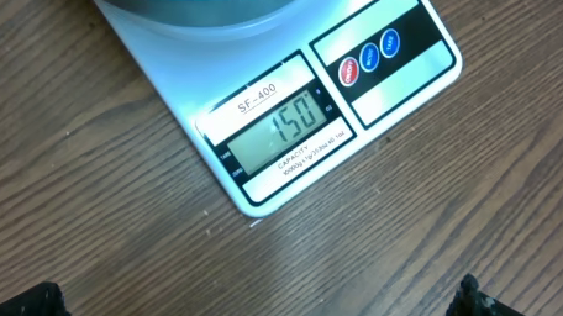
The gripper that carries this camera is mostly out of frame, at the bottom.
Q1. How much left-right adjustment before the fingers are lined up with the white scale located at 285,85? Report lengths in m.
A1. 0.012m to the right

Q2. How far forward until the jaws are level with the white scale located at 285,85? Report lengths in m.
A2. 0.137m

